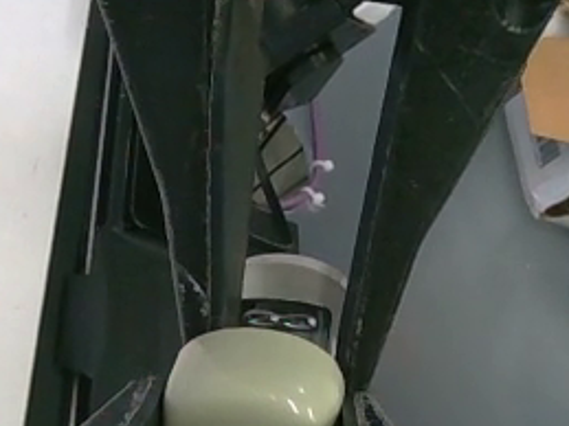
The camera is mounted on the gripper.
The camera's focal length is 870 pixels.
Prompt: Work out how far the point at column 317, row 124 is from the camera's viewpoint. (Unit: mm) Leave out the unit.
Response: 645

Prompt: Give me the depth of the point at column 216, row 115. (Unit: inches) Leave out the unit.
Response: 5

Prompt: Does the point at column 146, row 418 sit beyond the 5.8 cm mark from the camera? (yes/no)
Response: Yes

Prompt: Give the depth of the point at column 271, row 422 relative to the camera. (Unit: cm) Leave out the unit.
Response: 13

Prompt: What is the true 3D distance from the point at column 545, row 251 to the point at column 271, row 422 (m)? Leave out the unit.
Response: 0.70

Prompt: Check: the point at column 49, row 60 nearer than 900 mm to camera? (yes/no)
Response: Yes

